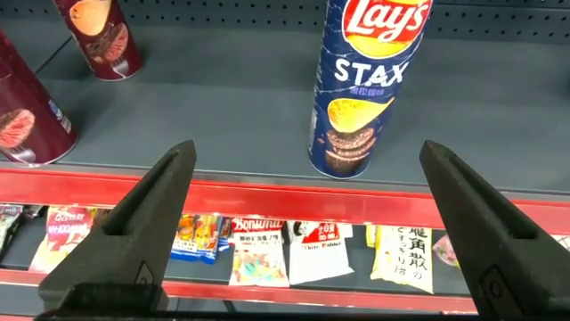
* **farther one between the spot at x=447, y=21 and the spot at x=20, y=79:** The spot at x=447, y=21.
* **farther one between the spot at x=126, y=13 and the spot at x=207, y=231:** The spot at x=207, y=231.
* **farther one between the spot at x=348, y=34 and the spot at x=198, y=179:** The spot at x=198, y=179.
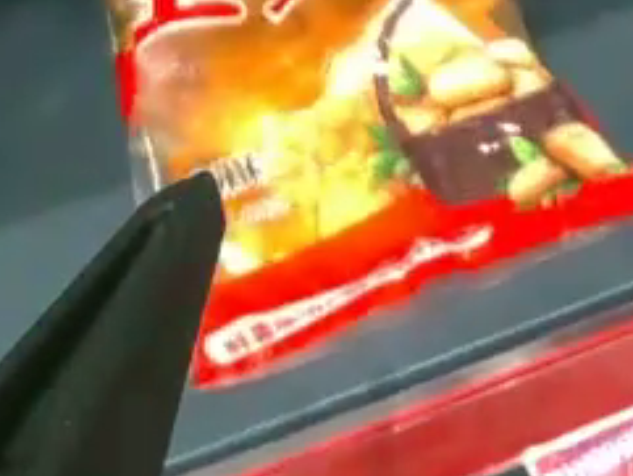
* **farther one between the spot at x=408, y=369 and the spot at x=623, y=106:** The spot at x=623, y=106.
